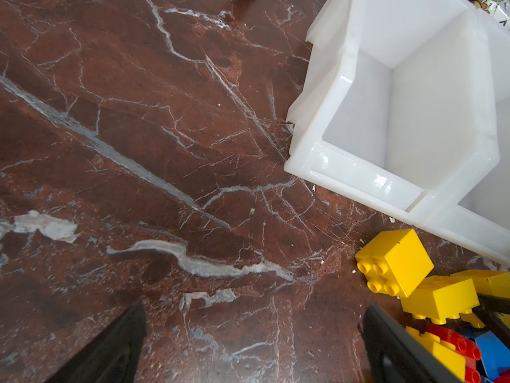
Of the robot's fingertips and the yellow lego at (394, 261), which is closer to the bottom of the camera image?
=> the robot's fingertips
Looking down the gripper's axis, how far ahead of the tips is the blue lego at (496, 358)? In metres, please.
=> around 0.059m
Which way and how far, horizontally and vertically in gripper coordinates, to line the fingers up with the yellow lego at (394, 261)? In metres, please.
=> right: 0.105m / down: 0.041m
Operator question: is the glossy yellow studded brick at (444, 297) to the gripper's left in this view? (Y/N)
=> N
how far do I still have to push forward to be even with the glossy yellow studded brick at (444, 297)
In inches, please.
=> around 2.6in
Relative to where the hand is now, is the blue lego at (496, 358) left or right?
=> right
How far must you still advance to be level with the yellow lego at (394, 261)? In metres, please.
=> around 0.072m
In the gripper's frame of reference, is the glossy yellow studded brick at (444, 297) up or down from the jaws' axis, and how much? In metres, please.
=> down: 0.071m
